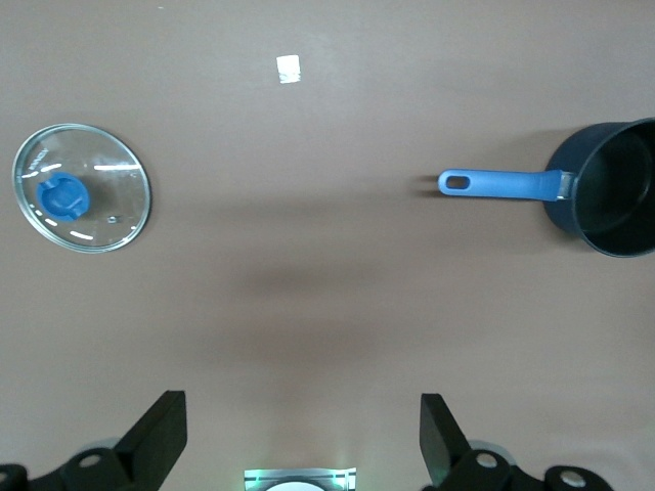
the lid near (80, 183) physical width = 18 cm
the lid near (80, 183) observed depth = 49 cm
